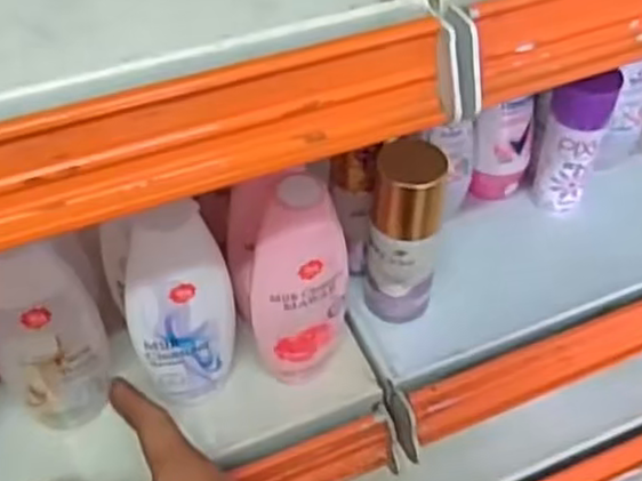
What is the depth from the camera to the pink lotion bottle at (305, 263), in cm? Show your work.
Opposite edges: (309, 172), (289, 379)
Real size across the view ≈ 10.2 cm
Size in pixels = √((309 - 289)² + (379 - 172)²) = 208 px
Focal length ≈ 800 px
Distance = focal length · real size / size in pixels = 800 · 10.2 / 208 = 39.2 cm
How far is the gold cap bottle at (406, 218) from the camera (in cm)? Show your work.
Opposite edges: (416, 135), (393, 322)
Real size across the view ≈ 10.0 cm
Size in pixels = √((416 - 393)² + (322 - 135)²) = 188 px
Distance = focal length · real size / size in pixels = 800 · 10.0 / 188 = 42.6 cm
